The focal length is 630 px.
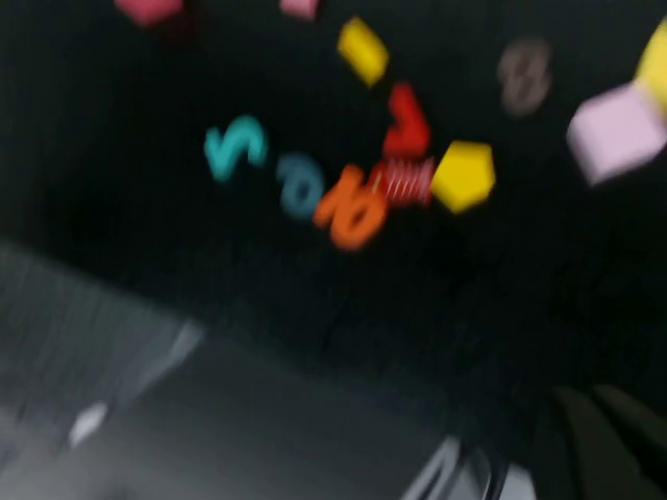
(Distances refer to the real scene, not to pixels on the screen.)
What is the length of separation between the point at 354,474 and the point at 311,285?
120mm

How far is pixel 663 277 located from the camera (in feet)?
1.128

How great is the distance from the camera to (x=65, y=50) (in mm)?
459

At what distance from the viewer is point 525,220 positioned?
36.5 centimetres

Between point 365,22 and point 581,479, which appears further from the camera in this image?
point 365,22

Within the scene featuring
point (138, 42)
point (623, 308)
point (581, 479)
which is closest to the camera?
point (581, 479)

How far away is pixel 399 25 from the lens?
391mm

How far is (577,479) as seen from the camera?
83 mm

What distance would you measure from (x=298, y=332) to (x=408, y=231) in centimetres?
9.5

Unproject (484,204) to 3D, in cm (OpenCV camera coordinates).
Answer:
(9.3, -3.1, 37.1)

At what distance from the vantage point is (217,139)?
0.422 m

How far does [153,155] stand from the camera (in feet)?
1.432

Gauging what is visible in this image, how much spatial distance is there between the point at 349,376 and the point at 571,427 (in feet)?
0.994

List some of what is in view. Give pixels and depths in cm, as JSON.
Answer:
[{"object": "red numeral", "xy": [409, 122], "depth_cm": 38.4}]

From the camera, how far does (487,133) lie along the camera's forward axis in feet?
1.223

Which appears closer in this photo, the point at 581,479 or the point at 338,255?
the point at 581,479

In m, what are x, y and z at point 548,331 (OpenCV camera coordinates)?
(0.127, 0.043, 0.360)

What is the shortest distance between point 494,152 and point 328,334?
0.149 m
